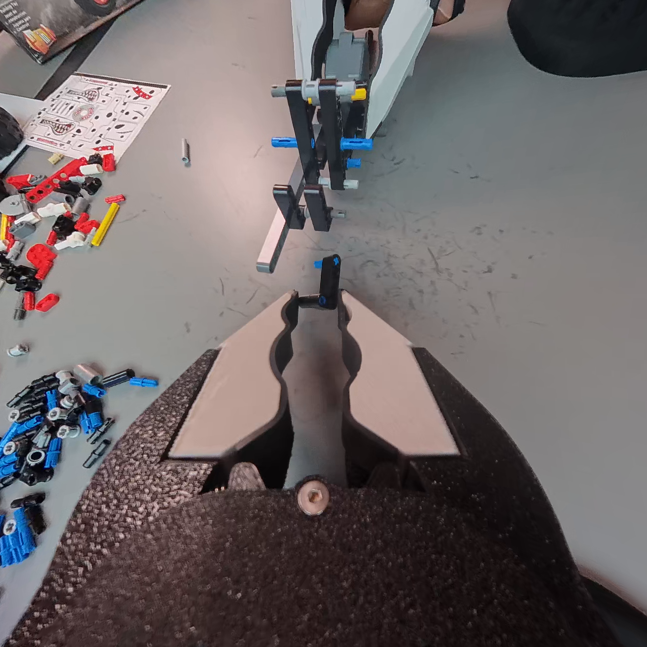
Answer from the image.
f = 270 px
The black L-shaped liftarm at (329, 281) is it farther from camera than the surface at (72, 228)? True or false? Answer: false
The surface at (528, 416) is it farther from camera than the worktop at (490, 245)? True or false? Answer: false
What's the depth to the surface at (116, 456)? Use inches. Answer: about 2.7 in
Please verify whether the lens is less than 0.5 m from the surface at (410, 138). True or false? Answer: true
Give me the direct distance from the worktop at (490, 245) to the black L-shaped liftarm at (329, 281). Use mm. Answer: about 107 mm
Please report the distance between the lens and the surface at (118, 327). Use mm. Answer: about 189 mm
